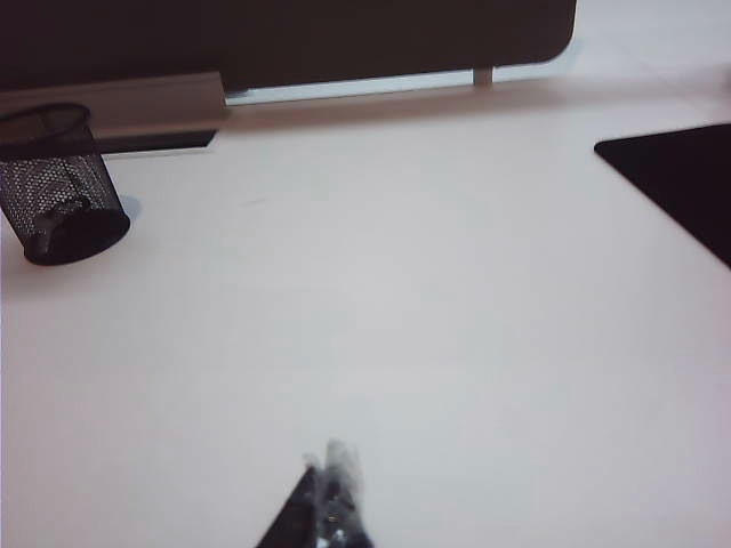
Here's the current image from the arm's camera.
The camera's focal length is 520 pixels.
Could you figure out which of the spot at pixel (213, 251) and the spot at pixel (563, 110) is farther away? the spot at pixel (563, 110)
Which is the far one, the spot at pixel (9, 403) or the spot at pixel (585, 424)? the spot at pixel (9, 403)
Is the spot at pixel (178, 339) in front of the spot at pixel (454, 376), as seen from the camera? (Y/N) N
